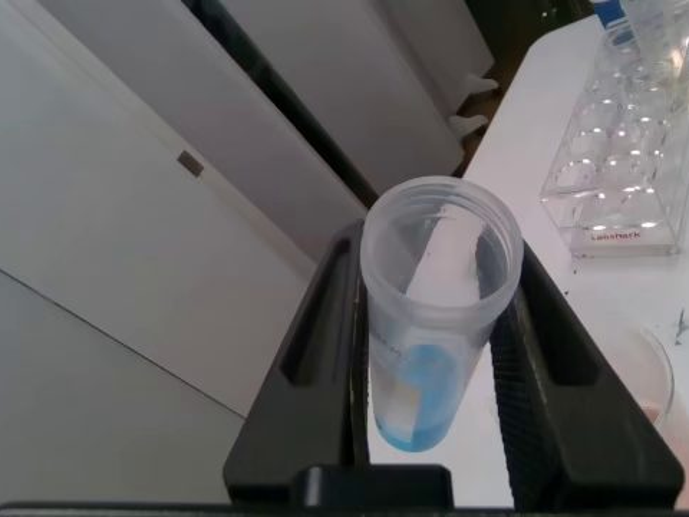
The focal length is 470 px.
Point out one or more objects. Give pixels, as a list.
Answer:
- tube [438, 309]

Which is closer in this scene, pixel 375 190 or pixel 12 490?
pixel 12 490

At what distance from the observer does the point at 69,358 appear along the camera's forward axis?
3.040 feet

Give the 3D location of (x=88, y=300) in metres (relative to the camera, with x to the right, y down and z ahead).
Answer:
(-0.487, 0.081, 0.921)

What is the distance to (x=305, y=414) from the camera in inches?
2.90

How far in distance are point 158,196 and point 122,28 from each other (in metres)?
0.352

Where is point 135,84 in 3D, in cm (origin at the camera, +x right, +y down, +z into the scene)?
(-41.0, -34.4, 94.4)

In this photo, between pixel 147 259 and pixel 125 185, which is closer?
pixel 125 185

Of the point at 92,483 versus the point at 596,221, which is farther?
the point at 92,483

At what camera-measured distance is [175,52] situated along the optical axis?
926 millimetres

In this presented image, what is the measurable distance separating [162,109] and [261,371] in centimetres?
59.3

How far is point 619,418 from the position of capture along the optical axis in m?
0.068

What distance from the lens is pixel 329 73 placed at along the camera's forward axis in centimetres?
149.6

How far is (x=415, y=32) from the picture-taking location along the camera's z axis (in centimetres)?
198.0

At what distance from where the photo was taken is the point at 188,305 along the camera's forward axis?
37.04 inches

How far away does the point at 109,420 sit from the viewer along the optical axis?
965 millimetres

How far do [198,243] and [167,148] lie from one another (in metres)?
0.175

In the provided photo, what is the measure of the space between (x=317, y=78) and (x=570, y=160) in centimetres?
125.2
